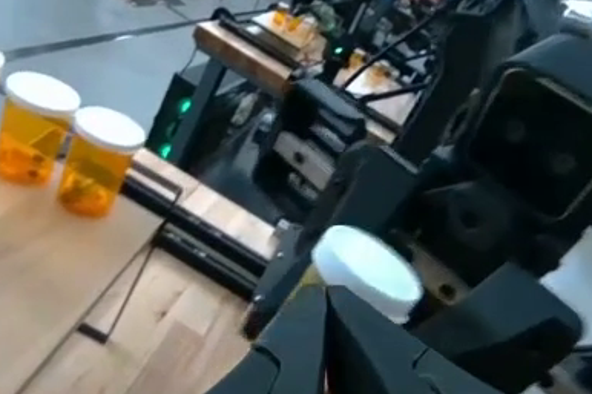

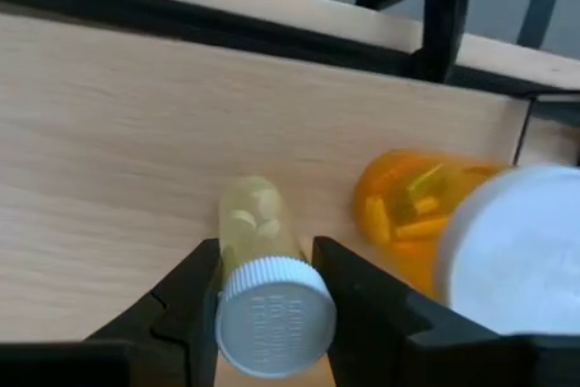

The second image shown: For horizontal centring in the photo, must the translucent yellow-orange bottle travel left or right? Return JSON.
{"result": "left"}
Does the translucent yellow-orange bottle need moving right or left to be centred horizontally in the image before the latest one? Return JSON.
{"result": "right"}
